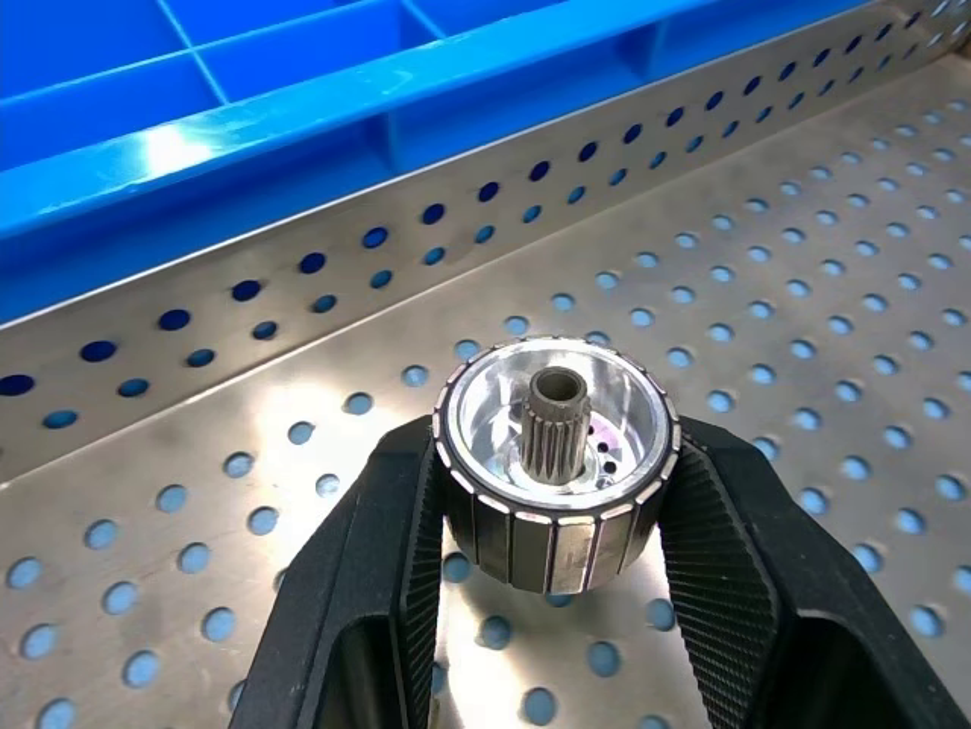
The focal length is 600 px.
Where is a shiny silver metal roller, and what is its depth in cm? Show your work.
Position in the image: (556, 480)
Endpoints: (556, 337), (556, 593)
Size in pixels = 593 - 337 = 256 px
Physical size ≈ 3.9 cm
Distance = focal length * physical size / size in pixels = 600 * 3.9 / 256 = 9.1 cm
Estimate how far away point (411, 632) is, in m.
0.064
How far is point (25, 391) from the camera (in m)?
0.129
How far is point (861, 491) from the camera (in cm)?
15.4
